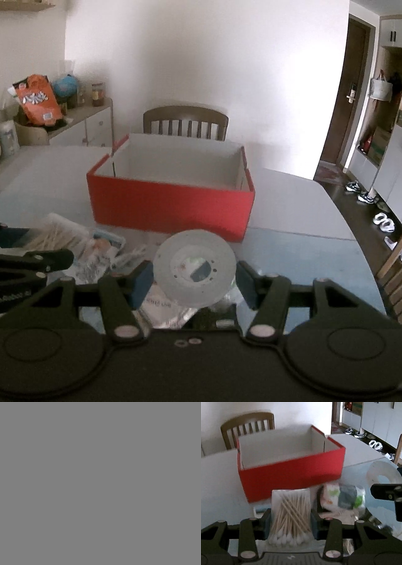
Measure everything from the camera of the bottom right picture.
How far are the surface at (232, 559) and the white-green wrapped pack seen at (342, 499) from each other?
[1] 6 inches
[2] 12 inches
[2] 12 inches
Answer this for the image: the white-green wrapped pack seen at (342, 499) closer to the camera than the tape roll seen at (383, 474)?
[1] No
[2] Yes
[1] No
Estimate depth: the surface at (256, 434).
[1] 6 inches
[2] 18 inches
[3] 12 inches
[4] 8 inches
[2] 18 inches
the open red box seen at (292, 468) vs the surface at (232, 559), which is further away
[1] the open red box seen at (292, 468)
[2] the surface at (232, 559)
[1] the open red box seen at (292, 468)
